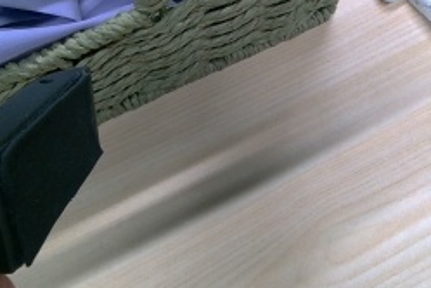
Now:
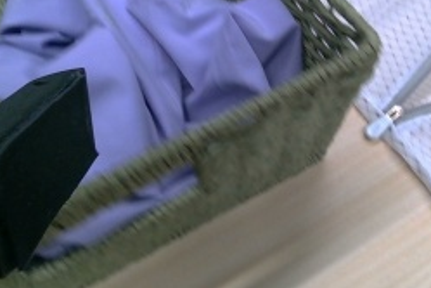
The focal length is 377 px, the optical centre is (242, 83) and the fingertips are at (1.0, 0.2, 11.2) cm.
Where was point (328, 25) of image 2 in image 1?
out of view
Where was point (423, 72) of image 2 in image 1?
out of view
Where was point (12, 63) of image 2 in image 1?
out of view
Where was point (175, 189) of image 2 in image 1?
[104, 15]
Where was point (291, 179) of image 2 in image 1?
[286, 43]
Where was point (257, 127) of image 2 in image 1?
out of view
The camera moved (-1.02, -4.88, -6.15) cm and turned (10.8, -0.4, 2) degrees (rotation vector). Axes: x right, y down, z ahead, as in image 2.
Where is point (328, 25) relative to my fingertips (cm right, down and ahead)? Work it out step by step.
Same point in image 1: out of view, so can't triangulate
Depth by eye: about 18.3 cm
Right of the camera = (x - centre x) * depth / focal length = (328 - 242) * 18.3 / 377 = 4.2 cm
Down from the camera = (y - centre y) * depth / focal length = (25 - 83) * 18.3 / 377 = -2.8 cm
Offset = (right, down, depth) - fingertips = (4.2, -2.8, 18.3) - (1.0, 0.2, 11.2) = (3.2, -3.0, 7.1) cm
Between the fingers? no
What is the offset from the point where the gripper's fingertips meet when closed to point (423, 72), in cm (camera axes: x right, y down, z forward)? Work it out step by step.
Same point in image 1: out of view, so can't triangulate
Depth by eye: about 27.6 cm
Right of the camera = (x - centre x) * depth / focal length = (423 - 242) * 27.6 / 377 = 13.3 cm
Down from the camera = (y - centre y) * depth / focal length = (72 - 83) * 27.6 / 377 = -0.8 cm
Offset = (right, down, depth) - fingertips = (13.3, -0.8, 27.6) - (1.0, 0.2, 11.2) = (12.3, -1.0, 16.4) cm
Between the fingers? no
